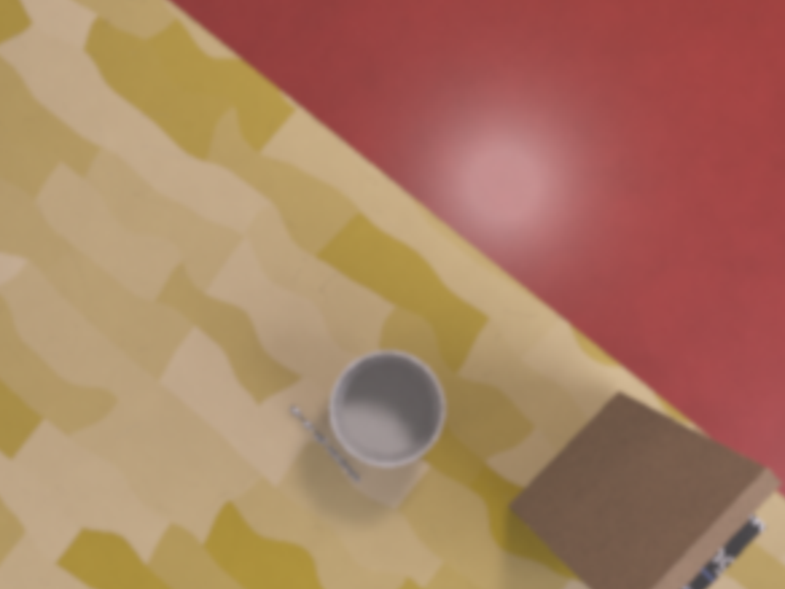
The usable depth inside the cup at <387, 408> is 5 cm.
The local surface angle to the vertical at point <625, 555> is 12 deg.
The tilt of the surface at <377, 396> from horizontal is 0 deg.
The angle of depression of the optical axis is 87 deg.
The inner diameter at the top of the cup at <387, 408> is 7 cm.
